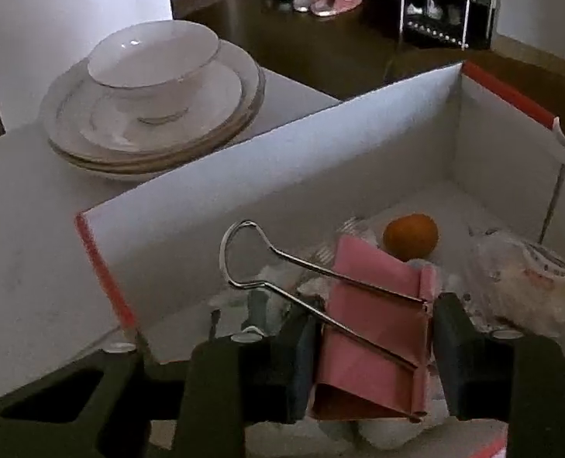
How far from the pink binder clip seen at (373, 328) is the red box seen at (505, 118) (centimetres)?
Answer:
28.1 cm
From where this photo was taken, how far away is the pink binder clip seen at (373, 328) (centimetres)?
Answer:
14.0 cm
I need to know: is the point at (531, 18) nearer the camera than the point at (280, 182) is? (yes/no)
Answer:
no
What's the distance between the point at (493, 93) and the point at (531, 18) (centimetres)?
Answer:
177.5 cm
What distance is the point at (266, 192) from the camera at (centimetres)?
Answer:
37.8 cm
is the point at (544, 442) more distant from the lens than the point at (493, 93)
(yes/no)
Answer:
no
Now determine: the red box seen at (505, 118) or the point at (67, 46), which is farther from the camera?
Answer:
the point at (67, 46)
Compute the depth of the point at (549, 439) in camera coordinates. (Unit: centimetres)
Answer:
6.7 cm
